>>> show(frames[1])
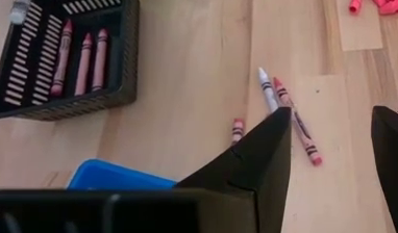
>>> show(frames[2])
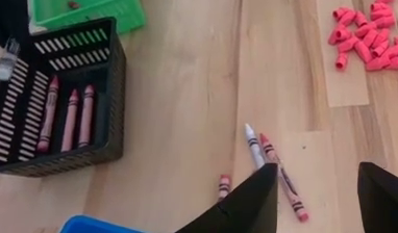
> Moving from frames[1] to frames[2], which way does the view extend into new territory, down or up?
up
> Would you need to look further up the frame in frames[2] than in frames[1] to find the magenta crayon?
no
